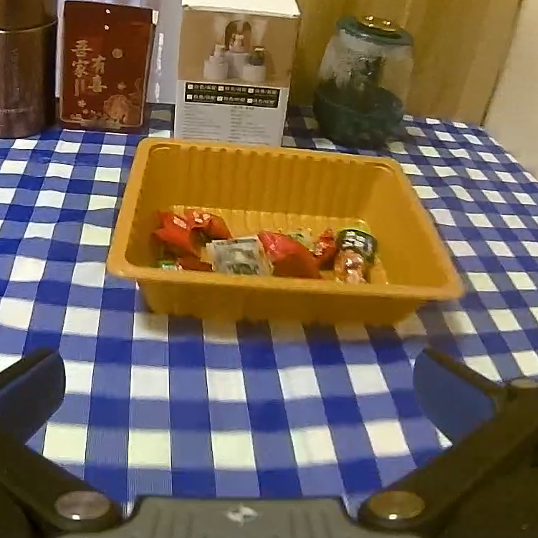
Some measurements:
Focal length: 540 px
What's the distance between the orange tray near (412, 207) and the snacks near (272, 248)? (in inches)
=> 5.7 in
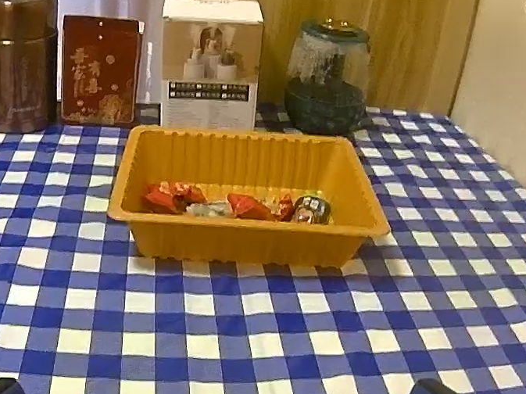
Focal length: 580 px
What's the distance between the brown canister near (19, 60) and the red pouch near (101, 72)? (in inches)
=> 4.7 in
